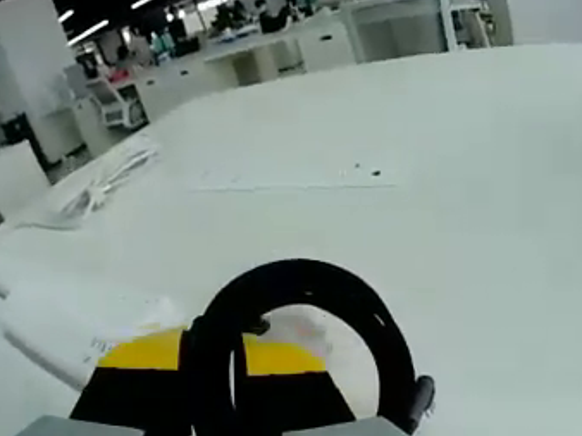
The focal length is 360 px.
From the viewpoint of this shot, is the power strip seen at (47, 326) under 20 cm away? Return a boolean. False
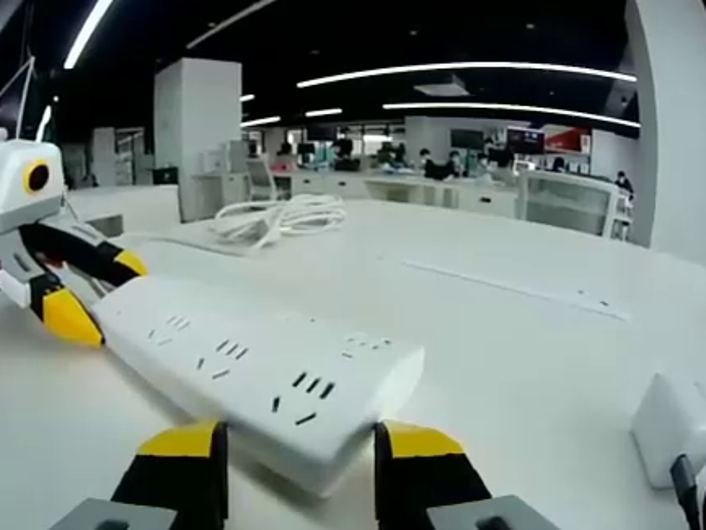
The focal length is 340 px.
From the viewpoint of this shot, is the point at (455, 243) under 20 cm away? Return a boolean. False
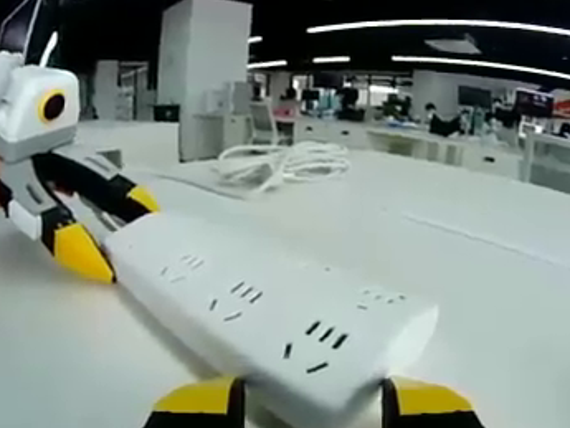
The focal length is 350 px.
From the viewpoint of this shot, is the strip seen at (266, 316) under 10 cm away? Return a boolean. False
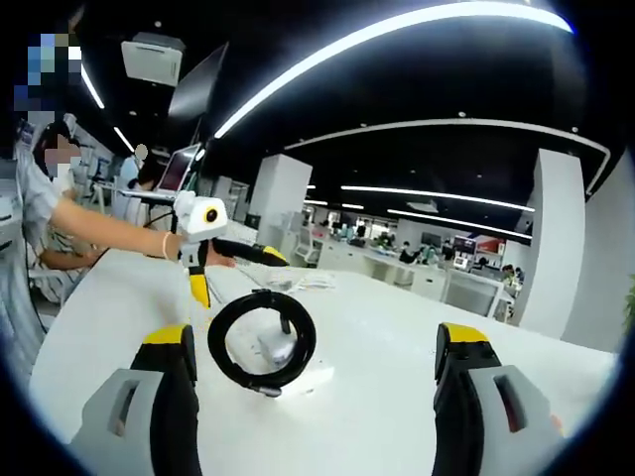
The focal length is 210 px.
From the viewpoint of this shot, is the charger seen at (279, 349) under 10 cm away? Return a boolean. False
